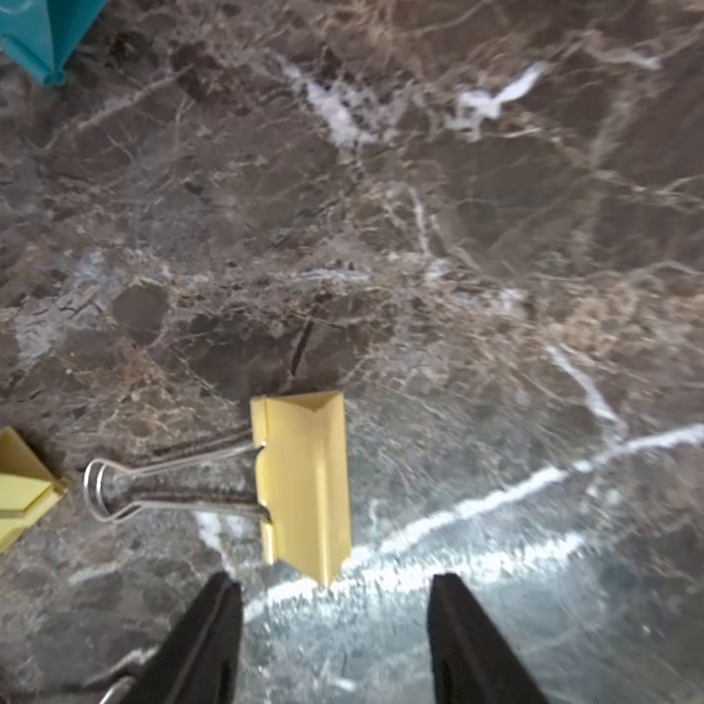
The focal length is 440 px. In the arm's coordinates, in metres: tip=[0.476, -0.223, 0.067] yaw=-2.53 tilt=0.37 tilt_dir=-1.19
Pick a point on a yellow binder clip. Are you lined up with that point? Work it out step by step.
Yellow binder clip: pixel (299, 507)
Spot straight below the gripper: (325, 520)
Gap right in the image ≈ -0.007 m
Gap up in the image ≈ 0.002 m
Image right, in the arm's axes = (cos(yaw), sin(yaw)) = (cos(-2.53), sin(-2.53)) = (-0.819, -0.574)
Image up, in the arm's axes = (-sin(yaw), cos(yaw)) = (0.574, -0.819)
Move = gap right × image right + gap up × image up = -0.007 × (-0.819, -0.574) + 0.002 × (0.574, -0.819) = (0.007, 0.002) m
New position = tip + move = (0.476, -0.223) + (0.007, 0.002) = (0.483, -0.221) m
Length of the move = √(0.007² + 0.002²) = 0.007 m
Lined up (within 0.02 m)? 0.007 < 0.02, so yes
